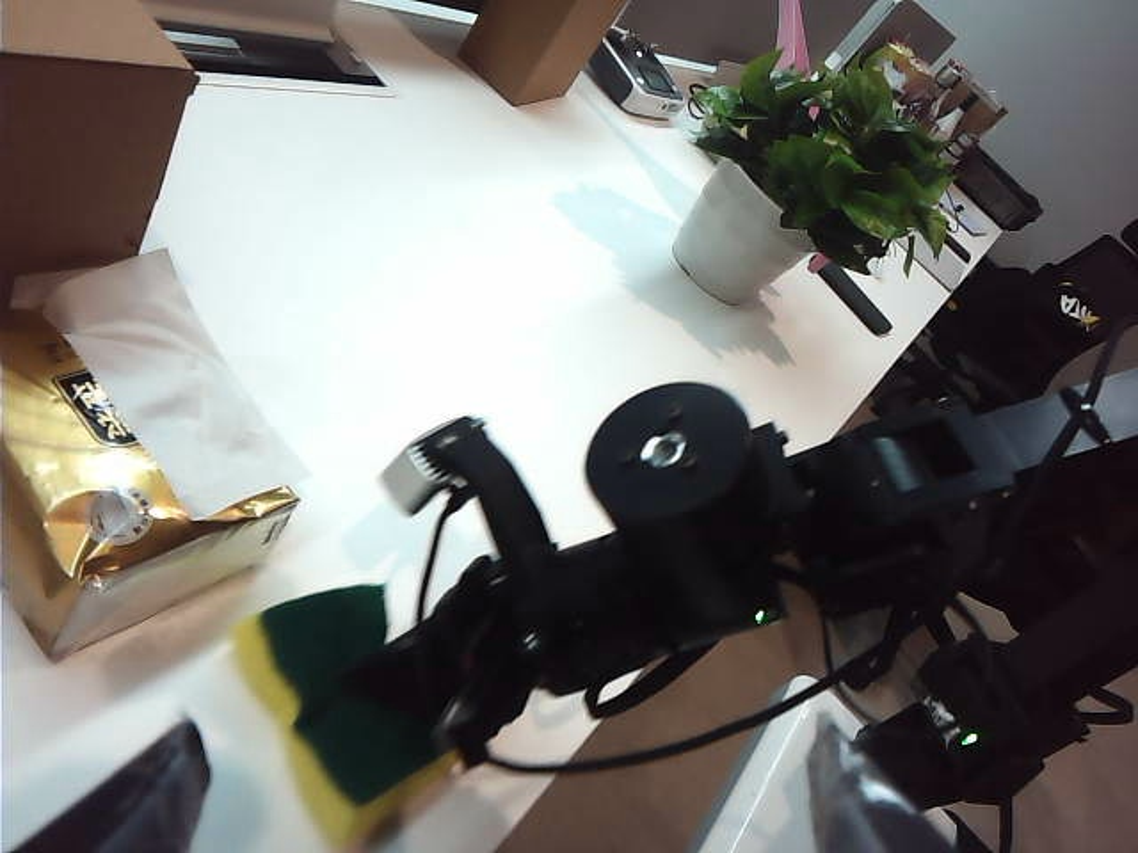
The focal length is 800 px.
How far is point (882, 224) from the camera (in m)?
0.80
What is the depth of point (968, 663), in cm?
48.8
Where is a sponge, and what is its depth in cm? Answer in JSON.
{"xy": [347, 709], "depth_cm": 35.8}
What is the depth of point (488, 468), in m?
0.35
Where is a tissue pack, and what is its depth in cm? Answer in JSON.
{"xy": [123, 516], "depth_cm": 30.8}
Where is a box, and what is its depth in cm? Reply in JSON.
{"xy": [73, 123], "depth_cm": 30.3}
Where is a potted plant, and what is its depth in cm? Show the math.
Location: (765, 214)
Endpoints: (713, 174), (940, 191)
Size in the image = sqrt((940 - 713)^2 + (191 - 174)^2) = 228 px
Physical size: about 23.4 cm
Depth = focal length * physical size / size in the image = 800 * 23.4 / 228 = 82.1 cm
